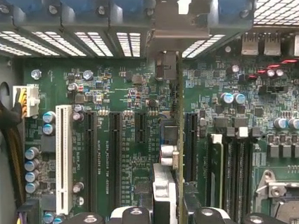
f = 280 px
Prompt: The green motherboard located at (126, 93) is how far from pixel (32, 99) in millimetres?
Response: 72 millimetres

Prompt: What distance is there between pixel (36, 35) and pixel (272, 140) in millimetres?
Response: 196 millimetres

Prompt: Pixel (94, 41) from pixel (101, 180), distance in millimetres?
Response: 123 millimetres

